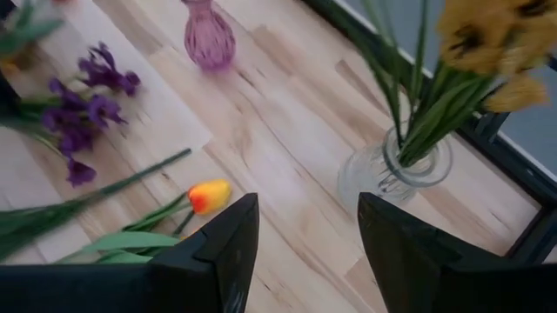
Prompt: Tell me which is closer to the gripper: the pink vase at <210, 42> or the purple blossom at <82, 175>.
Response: pink vase

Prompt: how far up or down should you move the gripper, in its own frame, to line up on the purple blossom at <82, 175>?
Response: 76 mm down

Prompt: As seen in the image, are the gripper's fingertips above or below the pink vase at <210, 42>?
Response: below

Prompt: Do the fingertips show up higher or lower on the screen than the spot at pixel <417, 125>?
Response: lower

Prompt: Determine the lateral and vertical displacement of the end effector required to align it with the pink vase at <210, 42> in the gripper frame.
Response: 93 mm left and 66 mm up

